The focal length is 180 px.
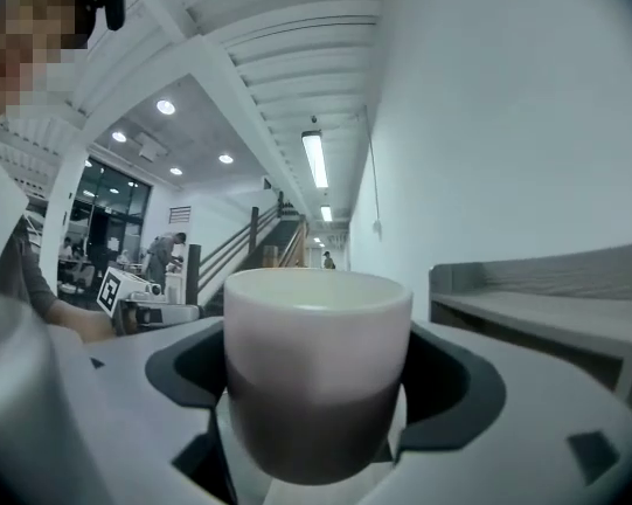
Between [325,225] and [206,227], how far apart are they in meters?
3.792

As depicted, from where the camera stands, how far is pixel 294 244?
12.707 ft

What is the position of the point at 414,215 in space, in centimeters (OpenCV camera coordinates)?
(41.9, -15.0, 68.1)

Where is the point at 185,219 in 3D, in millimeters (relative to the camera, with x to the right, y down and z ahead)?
(-6211, -1458, 7069)

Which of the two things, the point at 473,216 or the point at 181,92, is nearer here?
the point at 473,216

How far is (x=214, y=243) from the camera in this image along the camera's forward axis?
317.1cm

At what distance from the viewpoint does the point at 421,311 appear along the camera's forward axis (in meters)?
0.623

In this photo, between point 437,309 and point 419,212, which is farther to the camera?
point 419,212

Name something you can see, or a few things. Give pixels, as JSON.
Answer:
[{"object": "cup", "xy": [316, 367]}]

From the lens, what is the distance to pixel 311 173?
2.856 metres

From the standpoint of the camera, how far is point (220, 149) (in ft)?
17.772

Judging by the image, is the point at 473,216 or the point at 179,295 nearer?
the point at 473,216

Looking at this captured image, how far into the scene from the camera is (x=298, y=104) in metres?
1.400

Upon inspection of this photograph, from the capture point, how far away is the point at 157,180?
6.303 meters

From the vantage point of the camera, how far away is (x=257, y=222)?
15.988ft

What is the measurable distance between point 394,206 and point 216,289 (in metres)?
3.479

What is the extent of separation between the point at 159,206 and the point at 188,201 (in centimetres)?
161.1

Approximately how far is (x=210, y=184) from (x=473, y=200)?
29.940 ft
